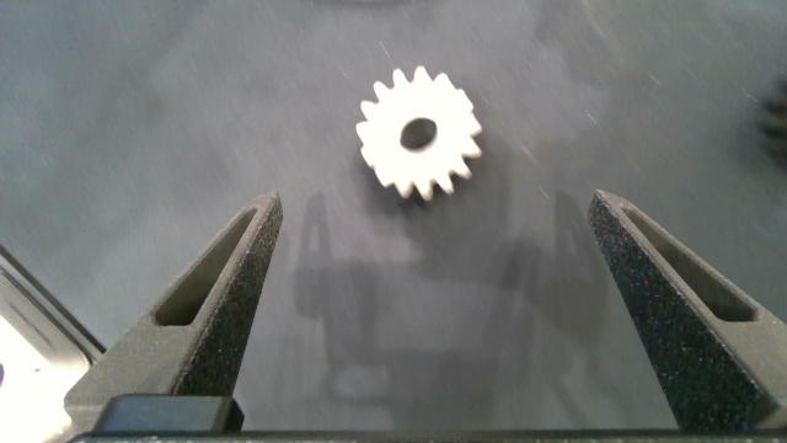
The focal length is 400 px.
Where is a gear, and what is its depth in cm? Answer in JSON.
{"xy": [419, 128], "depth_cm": 14.4}
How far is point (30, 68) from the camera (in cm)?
18.3
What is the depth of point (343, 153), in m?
0.169
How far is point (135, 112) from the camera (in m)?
0.179
